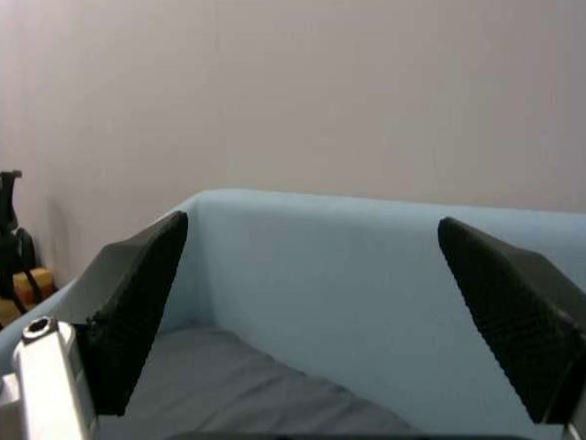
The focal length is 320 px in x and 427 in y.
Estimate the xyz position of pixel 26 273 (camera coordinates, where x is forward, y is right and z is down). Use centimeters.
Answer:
(248.0, -213.9, 32.0)

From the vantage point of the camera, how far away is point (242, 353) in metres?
0.98

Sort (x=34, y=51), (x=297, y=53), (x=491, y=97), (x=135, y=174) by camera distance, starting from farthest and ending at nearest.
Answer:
(x=34, y=51) → (x=135, y=174) → (x=297, y=53) → (x=491, y=97)

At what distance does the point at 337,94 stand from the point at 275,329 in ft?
1.84

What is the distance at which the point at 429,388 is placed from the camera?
0.72 metres

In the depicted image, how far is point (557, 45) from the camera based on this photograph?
0.63 metres

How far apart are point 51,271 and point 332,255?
8.882 feet

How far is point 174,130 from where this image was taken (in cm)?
137.2

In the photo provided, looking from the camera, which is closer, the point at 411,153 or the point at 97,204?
the point at 411,153

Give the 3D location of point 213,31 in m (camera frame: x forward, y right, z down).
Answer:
(1.168, -0.293, -0.520)

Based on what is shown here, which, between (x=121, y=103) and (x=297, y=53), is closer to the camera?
(x=297, y=53)

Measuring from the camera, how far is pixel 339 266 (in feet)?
2.75

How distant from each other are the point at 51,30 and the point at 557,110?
100.17 inches

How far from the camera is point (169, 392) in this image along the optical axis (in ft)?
2.50

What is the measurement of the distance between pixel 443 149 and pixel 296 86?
0.45 m

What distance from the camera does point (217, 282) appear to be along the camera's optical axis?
115.8cm

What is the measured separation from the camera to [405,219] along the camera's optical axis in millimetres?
735

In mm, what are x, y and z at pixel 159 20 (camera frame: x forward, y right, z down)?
(1348, -570, -638)

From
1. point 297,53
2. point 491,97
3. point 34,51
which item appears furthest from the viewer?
point 34,51

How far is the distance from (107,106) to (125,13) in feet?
1.31

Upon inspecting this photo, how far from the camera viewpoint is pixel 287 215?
0.93 m

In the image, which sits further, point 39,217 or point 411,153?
point 39,217

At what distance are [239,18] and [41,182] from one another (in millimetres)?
2296
